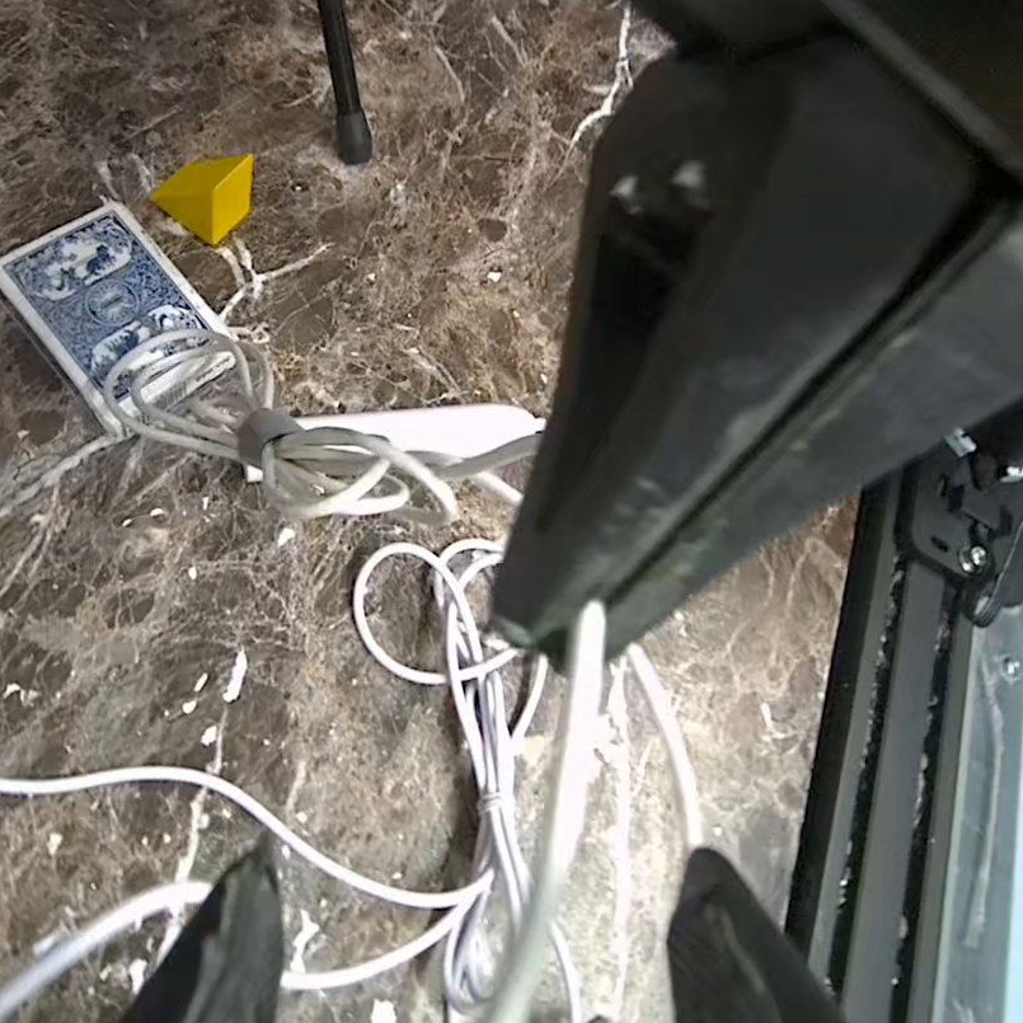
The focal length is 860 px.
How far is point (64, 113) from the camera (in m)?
0.44
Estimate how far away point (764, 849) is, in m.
0.36
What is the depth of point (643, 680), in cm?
37.9
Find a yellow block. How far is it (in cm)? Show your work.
Pixel: (207, 195)
Edge pixels: (180, 224), (245, 155)
Span in pixels = sqrt((245 - 180)^2 + (224 - 155)^2) = 95 px
True span: about 4.5 cm
Distance from the camera = focal length * true span / span in pixels = 860 * 4.5 / 95 = 40.7 cm
